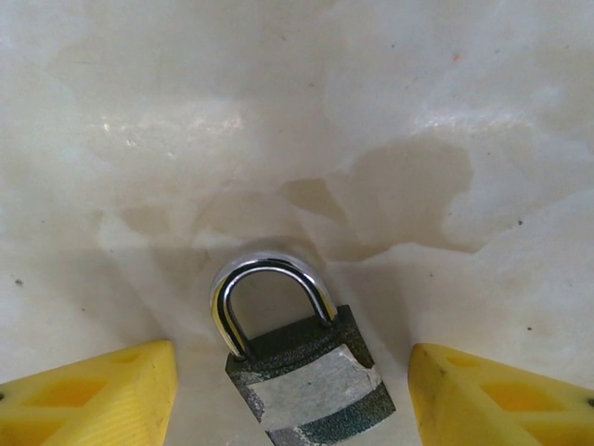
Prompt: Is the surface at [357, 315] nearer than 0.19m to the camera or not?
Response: yes

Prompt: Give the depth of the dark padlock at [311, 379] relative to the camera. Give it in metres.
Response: Approximately 0.082m.

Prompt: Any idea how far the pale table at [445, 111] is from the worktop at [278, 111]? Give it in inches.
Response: Best guess: 1.3in.

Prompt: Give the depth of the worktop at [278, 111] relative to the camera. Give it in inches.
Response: Roughly 2.9in.

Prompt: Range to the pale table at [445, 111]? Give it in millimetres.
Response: About 73mm from the camera.

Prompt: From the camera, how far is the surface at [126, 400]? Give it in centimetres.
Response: About 6.8cm.

